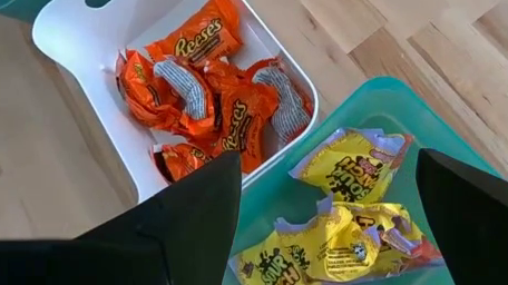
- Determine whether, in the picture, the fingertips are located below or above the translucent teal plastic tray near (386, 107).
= below
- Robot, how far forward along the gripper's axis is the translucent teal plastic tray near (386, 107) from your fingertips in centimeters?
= 15.0
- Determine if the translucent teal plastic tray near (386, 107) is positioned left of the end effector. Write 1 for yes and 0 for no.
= 0
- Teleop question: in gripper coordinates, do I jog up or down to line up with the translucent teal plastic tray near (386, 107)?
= down
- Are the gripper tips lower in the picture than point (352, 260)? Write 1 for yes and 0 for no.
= 0
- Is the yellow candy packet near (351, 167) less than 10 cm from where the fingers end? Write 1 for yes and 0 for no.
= 0
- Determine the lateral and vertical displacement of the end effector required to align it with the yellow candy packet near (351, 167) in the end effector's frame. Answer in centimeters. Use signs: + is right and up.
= 2.3, -7.0
